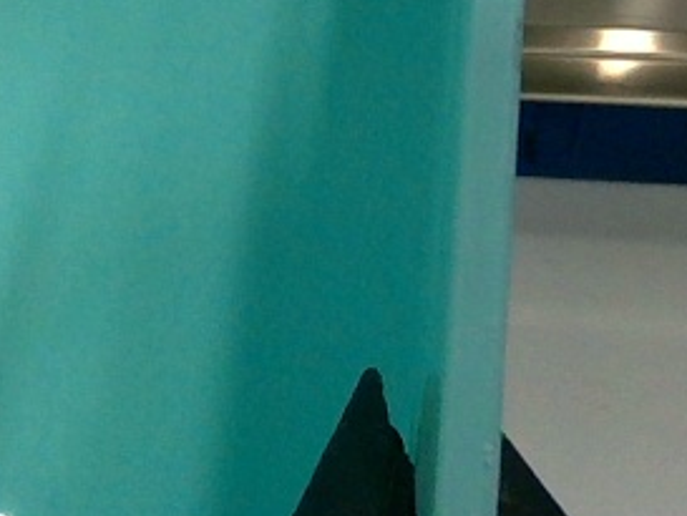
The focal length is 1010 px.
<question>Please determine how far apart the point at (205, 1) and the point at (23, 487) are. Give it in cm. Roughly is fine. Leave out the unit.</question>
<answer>9</answer>
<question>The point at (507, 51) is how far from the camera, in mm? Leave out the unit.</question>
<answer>75</answer>
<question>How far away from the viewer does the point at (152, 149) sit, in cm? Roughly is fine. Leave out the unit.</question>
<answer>18</answer>
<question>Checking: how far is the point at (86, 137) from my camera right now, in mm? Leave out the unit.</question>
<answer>185</answer>
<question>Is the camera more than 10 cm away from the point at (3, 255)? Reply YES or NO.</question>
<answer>YES</answer>
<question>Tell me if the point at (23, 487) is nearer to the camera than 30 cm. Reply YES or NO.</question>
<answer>YES</answer>
